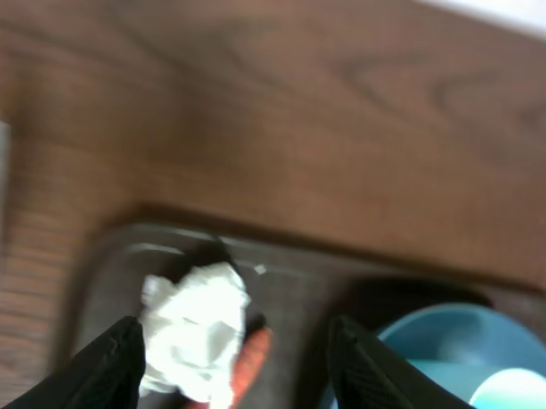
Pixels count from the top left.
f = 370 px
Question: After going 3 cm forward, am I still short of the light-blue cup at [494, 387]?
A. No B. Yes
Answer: B

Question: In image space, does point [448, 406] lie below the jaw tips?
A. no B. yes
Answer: B

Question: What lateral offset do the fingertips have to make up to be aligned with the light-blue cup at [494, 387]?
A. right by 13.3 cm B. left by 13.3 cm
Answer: A

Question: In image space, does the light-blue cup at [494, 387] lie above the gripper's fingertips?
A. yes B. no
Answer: B

